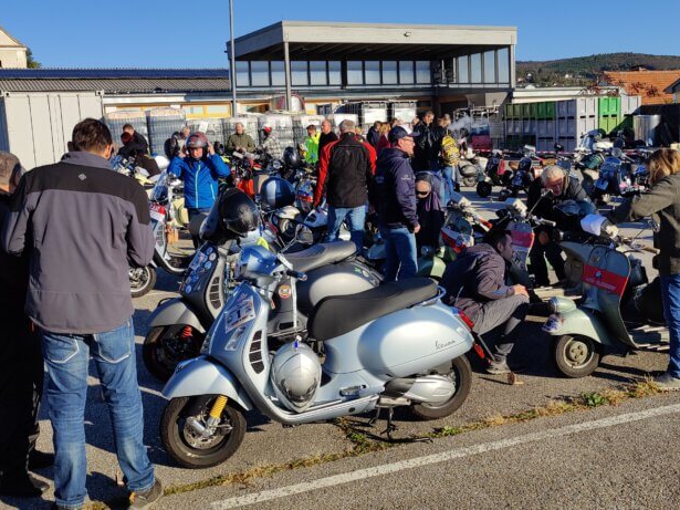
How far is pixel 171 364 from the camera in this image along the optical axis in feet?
19.4

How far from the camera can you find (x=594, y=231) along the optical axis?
5341 mm

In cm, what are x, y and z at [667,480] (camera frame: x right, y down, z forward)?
(162, 112, 406)

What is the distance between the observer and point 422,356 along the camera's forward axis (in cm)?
466

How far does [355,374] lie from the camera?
4.61 metres

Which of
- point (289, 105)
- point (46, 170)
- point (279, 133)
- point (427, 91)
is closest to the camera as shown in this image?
point (46, 170)

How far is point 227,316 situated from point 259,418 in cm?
89

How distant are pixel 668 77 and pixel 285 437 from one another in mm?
52872

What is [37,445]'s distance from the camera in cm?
486

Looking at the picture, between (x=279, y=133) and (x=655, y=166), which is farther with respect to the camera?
(x=279, y=133)

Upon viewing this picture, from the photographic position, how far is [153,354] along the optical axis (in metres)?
5.88

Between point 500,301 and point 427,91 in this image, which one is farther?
point 427,91

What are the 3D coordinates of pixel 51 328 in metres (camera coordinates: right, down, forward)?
(-1.27, 0.32, 3.58)

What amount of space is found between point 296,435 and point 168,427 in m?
0.86

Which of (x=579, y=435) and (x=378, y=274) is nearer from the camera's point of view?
(x=579, y=435)

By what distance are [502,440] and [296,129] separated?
20.6m

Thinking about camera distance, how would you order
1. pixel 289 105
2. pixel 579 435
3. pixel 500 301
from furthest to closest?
pixel 289 105
pixel 500 301
pixel 579 435

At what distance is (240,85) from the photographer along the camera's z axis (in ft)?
126

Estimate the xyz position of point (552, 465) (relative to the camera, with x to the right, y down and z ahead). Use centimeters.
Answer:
(111, 110, 429)

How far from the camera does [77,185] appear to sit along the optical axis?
139 inches

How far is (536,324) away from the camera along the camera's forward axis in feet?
23.3

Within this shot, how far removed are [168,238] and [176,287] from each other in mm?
719

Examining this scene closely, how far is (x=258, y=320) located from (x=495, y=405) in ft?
5.75
